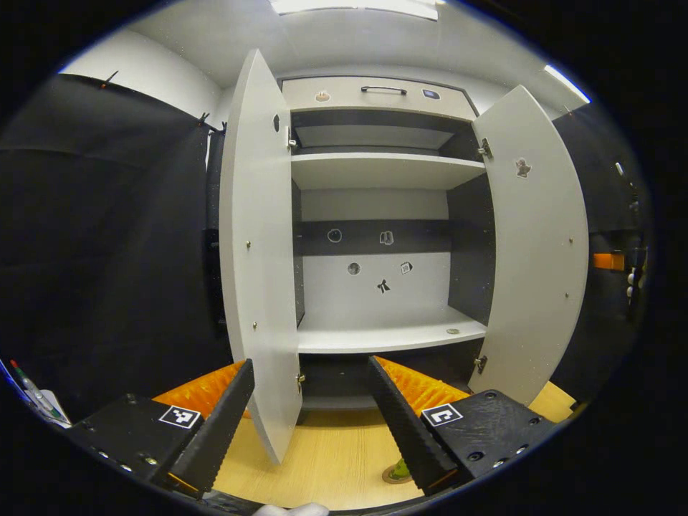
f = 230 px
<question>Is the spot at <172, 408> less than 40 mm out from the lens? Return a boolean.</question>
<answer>False</answer>
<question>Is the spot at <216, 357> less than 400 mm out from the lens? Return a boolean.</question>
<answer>False</answer>
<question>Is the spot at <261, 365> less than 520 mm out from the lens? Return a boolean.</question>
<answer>True</answer>
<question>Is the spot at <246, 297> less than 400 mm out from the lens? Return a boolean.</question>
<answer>True</answer>
